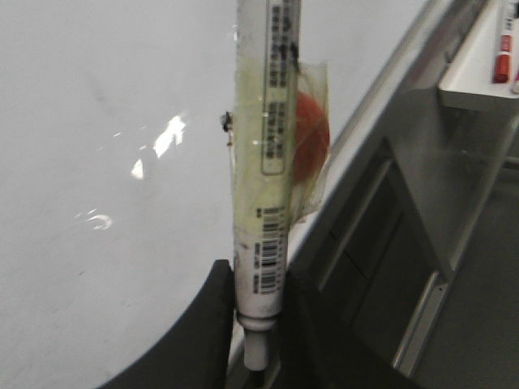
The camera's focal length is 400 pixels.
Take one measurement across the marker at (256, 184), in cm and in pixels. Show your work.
Physical size ≈ 1.5 cm
Opposite edges: (232, 183), (291, 186)
Apparent size = √((291 − 232)² + (186 − 183)²) = 59 px
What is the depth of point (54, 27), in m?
0.226
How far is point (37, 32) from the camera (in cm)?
22.3
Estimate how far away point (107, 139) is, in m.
0.228
